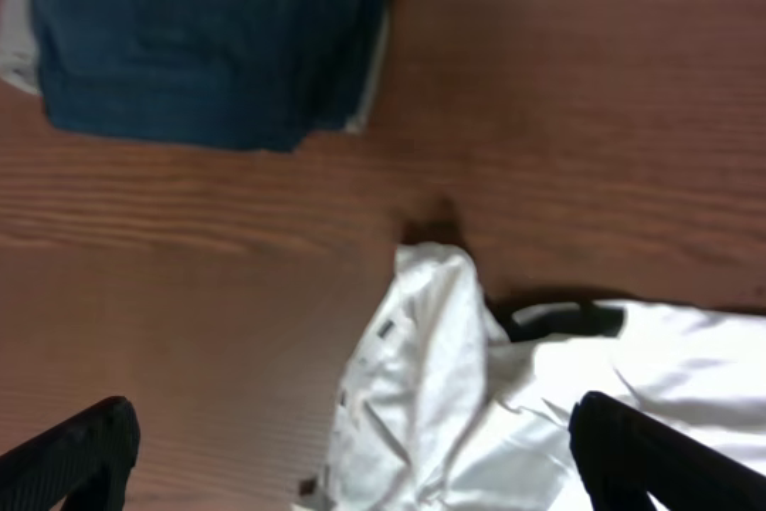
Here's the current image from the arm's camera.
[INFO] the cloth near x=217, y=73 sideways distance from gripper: 8.8 cm left
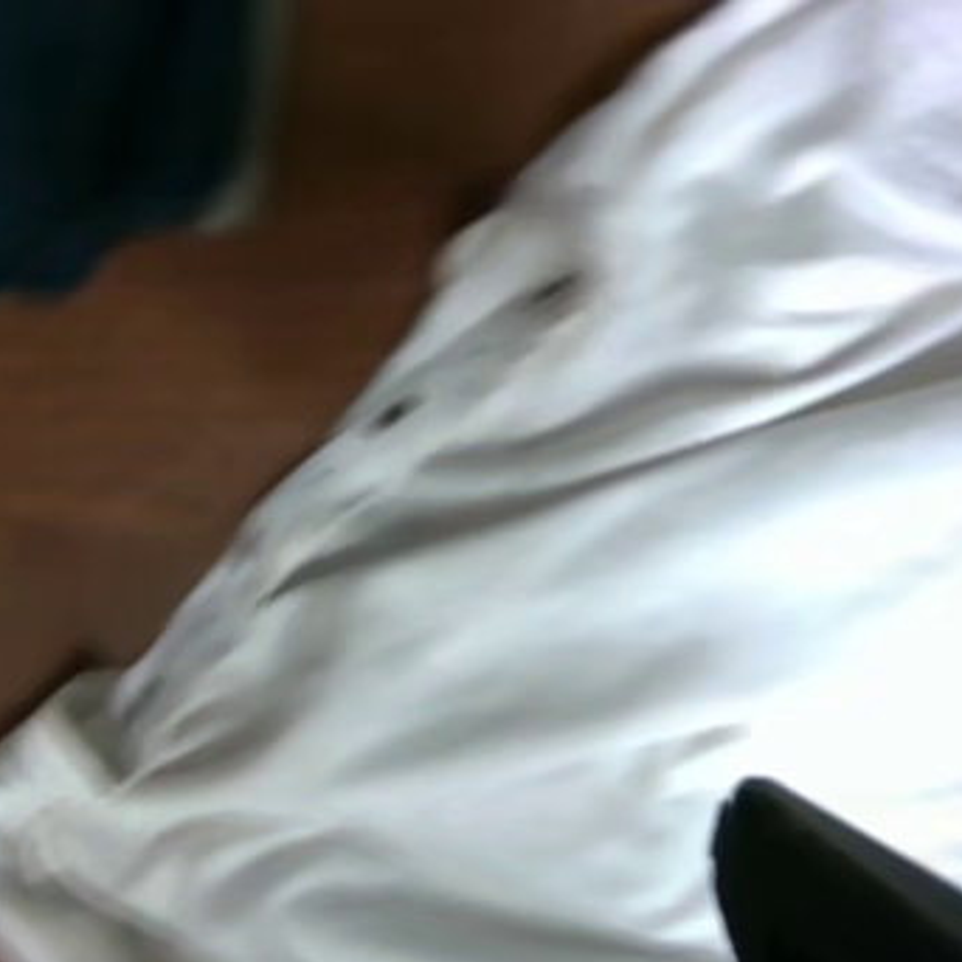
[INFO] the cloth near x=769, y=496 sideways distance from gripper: 12.2 cm right
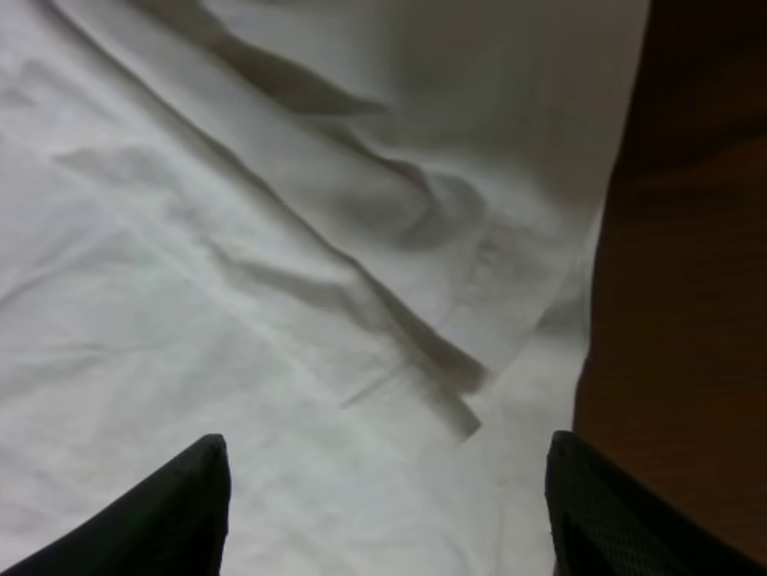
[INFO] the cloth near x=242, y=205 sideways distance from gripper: 4.5 cm left
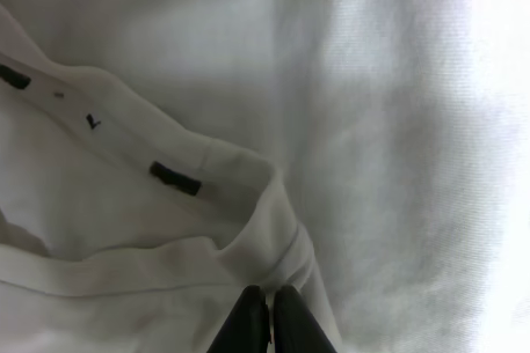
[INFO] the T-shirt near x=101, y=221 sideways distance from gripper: 5.0 cm left
